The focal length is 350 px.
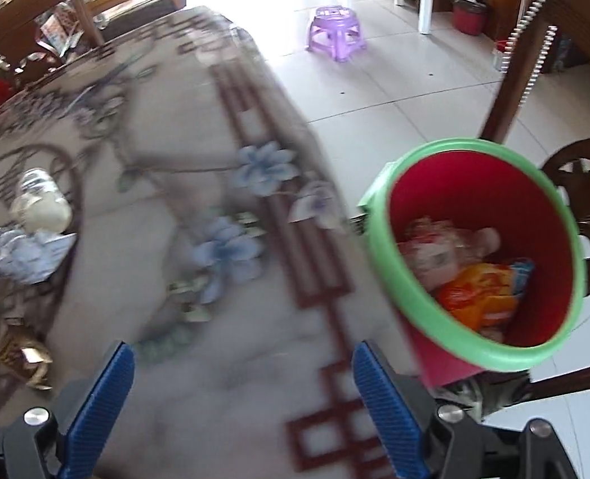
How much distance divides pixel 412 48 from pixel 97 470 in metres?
2.133

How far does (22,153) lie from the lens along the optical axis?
15.57 inches

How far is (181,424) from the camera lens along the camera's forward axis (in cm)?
20.9

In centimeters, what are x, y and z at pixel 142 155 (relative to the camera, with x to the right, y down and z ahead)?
(-16.4, -9.5, 34.6)

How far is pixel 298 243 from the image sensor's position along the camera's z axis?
272 mm

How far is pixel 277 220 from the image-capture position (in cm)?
28.4

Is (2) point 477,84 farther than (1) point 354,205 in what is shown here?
Yes

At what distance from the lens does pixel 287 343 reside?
23.4 centimetres

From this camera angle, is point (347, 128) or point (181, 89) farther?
point (347, 128)

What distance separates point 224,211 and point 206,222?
0.018 meters

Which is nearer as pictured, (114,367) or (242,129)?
(114,367)

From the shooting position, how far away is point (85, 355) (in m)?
0.239

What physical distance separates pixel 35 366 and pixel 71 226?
0.154 metres

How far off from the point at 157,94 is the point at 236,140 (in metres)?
0.164

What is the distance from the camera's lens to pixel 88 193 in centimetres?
32.8

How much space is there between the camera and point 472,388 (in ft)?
1.442

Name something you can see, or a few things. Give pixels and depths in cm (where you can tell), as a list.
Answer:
- clear plastic bottle [444,247]
- orange snack wrapper [486,290]: 35.3 cm

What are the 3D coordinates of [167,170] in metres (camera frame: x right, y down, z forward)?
(-0.127, -0.071, 0.329)
